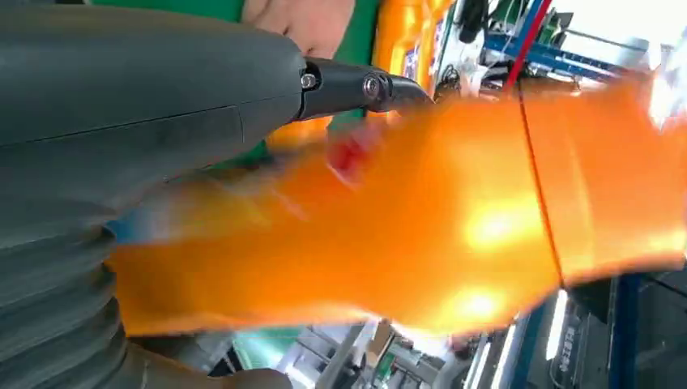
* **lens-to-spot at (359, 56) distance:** 18.4 inches
